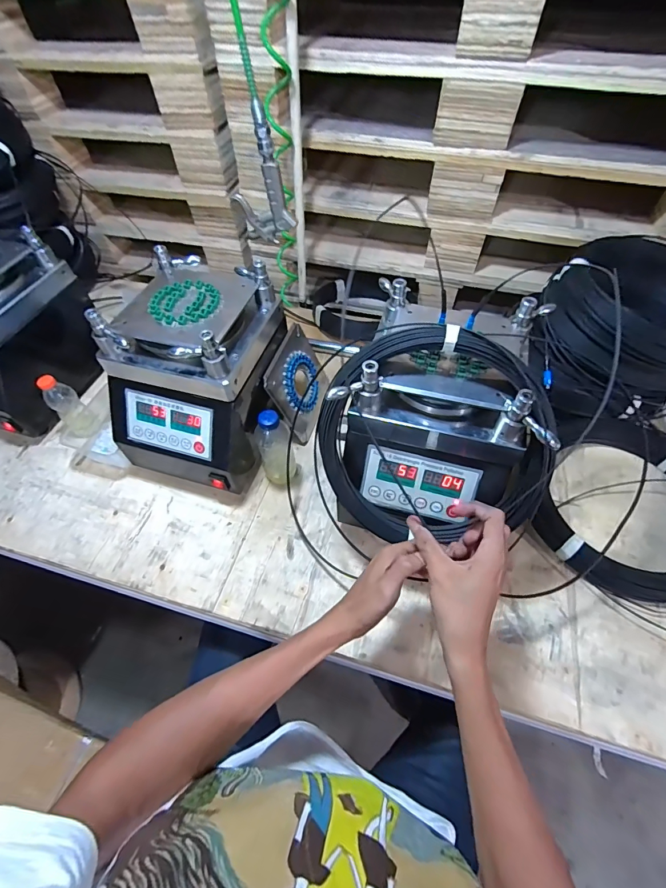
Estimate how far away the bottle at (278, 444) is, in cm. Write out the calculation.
Edge pixels: (266, 409), (283, 487)
True size: about 13.5 cm
Size in pixels = sqrt((283 - 266)^2 + (487 - 409)^2) = 80 px
Focal length: about 380 px
Depth = focal length * true size / size in pixels = 380 * 13.5 / 80 = 64.1 cm
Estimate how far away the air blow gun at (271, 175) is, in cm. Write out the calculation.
Edge pixels: (252, 98), (288, 232)
True size: about 20.6 cm
Size in pixels = sqrt((288 - 252)^2 + (232 - 98)^2) = 139 px
Depth = focal length * true size / size in pixels = 380 * 20.6 / 139 = 56.3 cm
